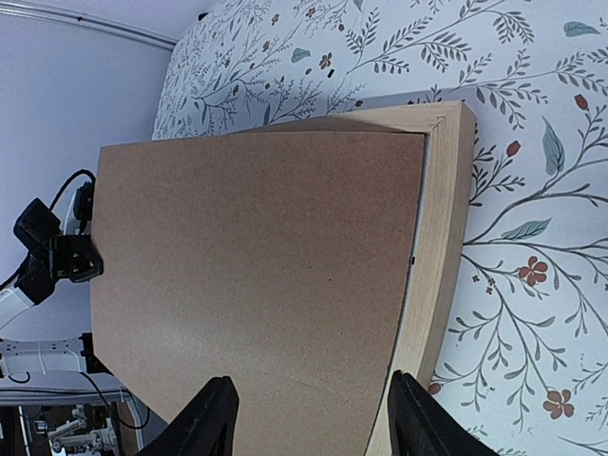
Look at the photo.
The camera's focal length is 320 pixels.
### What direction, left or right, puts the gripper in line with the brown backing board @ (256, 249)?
Left.

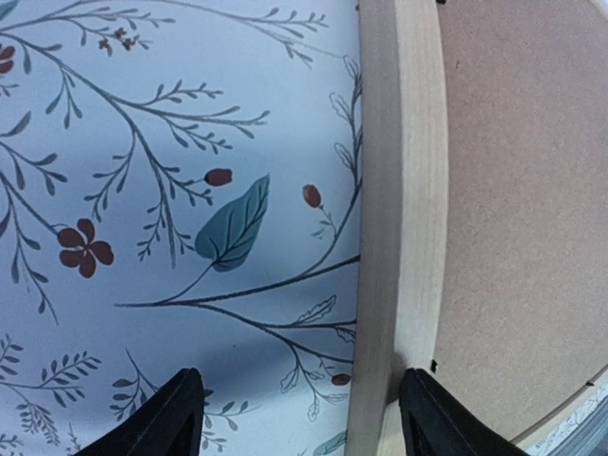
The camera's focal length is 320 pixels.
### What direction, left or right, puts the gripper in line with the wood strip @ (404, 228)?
Right.

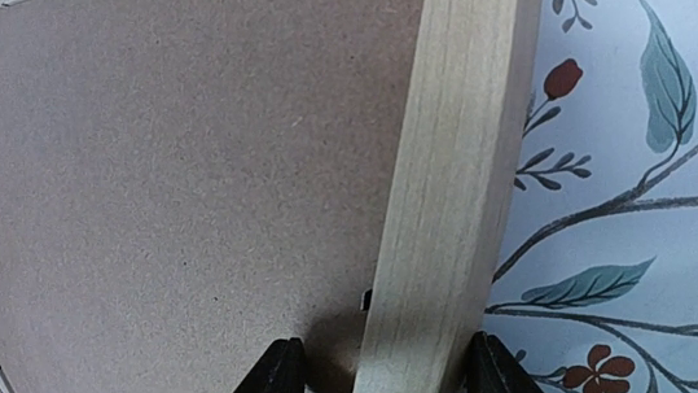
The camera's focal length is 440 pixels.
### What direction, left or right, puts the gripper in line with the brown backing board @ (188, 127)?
Left.

